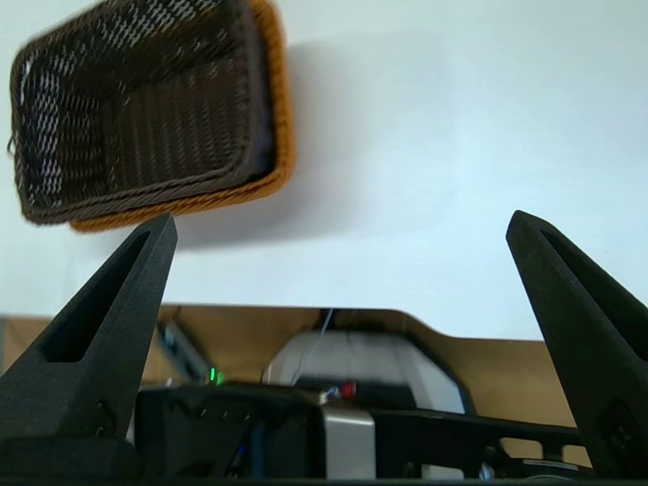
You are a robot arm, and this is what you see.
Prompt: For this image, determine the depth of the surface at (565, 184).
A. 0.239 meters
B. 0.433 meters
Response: B

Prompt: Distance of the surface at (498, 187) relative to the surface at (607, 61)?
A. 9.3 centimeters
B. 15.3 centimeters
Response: B

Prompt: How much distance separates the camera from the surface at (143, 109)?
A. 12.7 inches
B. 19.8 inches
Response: B

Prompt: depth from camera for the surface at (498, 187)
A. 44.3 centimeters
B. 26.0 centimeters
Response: A

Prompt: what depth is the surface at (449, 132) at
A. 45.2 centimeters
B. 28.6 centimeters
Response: A

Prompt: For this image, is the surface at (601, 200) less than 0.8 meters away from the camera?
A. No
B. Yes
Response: B

